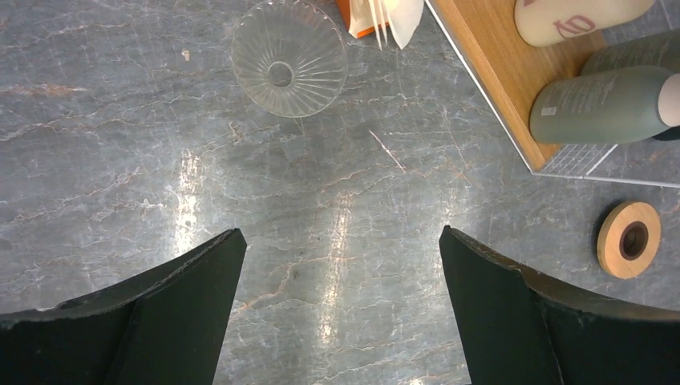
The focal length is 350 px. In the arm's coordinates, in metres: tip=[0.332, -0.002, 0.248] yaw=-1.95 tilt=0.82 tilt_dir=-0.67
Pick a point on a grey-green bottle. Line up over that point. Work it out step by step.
Grey-green bottle: at (615, 106)
Spot straight below the gripper: (279, 189)
Offset right in the image: about 0.319 m
Offset up in the image: about 0.085 m
Image right, in the arm's axes = (cos(yaw), sin(yaw)) = (cos(-1.95), sin(-1.95)) = (-0.370, -0.929)
Image up, in the arm's axes = (-sin(yaw), cos(yaw)) = (0.929, -0.370)
Move = offset right * image right + offset up * image up = 0.319 * (-0.370, -0.929) + 0.085 * (0.929, -0.370) = (-0.039, -0.328) m
Target = tip + move = (0.332, -0.002) + (-0.039, -0.328) = (0.293, -0.330) m
Length of the move = sqrt((-0.039)^2 + (-0.328)^2) = 0.330 m
Lined up to begin with (within 0.02 m)? 0.330 >= 0.02, so no
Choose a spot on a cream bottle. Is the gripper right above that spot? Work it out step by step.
Cream bottle: at (551, 20)
Spot straight below the gripper: (279, 189)
Offset right in the image: about 0.288 m
Offset up in the image: about 0.184 m
Image right, in the arm's axes = (cos(yaw), sin(yaw)) = (cos(-1.95), sin(-1.95)) = (-0.370, -0.929)
Image up, in the arm's axes = (-sin(yaw), cos(yaw)) = (0.929, -0.370)
Move = offset right * image right + offset up * image up = 0.288 * (-0.370, -0.929) + 0.184 * (0.929, -0.370) = (0.064, -0.336) m
Target = tip + move = (0.332, -0.002) + (0.064, -0.336) = (0.396, -0.338) m
Length of the move = sqrt(0.064^2 + (-0.336)^2) = 0.342 m
Lined up (within 0.02 m)? 0.342 >= 0.02, so no
